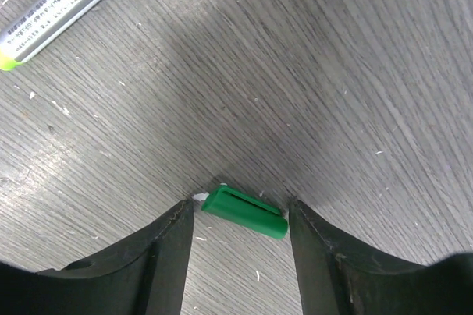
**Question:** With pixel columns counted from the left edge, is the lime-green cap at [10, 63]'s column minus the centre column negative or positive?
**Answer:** negative

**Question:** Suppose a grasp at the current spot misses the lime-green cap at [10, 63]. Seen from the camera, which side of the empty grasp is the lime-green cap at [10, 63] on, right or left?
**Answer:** left

